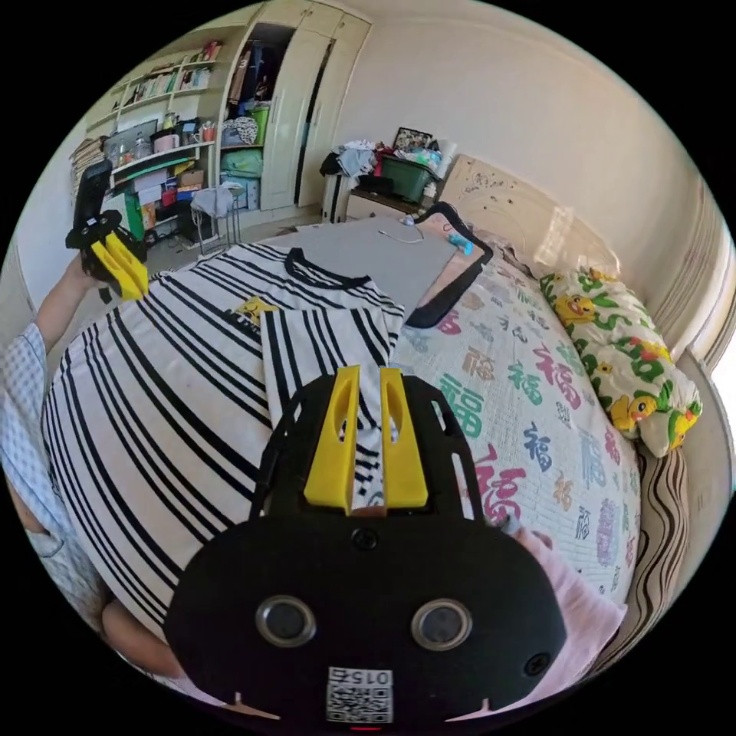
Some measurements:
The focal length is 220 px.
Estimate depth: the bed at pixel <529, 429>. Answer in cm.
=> 34.1 cm
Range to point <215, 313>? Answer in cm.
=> 33.0 cm
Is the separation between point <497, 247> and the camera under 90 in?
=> yes
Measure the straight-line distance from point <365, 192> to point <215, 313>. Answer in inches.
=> 72.5 in
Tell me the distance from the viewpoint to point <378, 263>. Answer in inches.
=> 23.7 in
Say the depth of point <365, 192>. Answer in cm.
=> 147.1 cm
